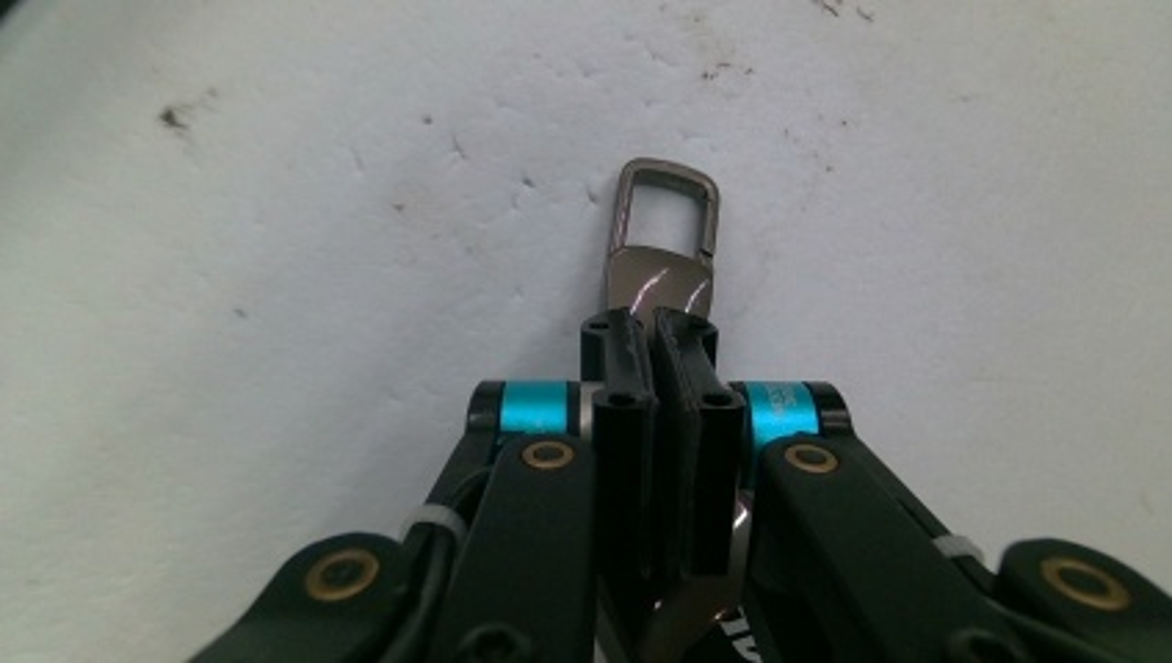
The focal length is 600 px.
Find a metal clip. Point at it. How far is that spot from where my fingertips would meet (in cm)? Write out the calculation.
Where the fingertips would meet: pixel (637, 371), depth ≈ 11.4 cm
Metal clip: pixel (656, 277), depth ≈ 10.1 cm
Ahead = object depth − fingertip depth = 10.1 − 11.4 = -1.3 cm
Right of the fingertips ≈ 0.2 cm
Down from the fingertips ≈ -1.6 cm
Straight-line distance = √(ahead² + right² + down²) = √((-1.3)² + 0.2² + (-1.6)²) = 2.1 cm
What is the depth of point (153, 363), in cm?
11.6
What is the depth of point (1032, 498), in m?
0.125
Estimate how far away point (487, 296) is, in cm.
12.2
